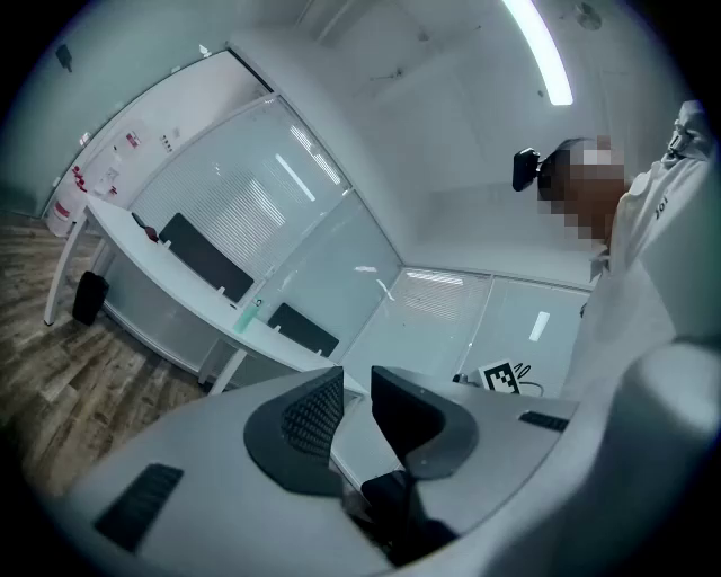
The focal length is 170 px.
### Check whether the surface at (241, 195) lies at a greater depth than the surface at (335, 271).
1: Yes
2: No
2

### The surface at (325, 339) is less than 9 ft from camera, true?
1: Yes
2: No
1

### Is it the surface at (398, 302) or the surface at (301, 151) that's farther from the camera?
1: the surface at (398, 302)
2: the surface at (301, 151)
1

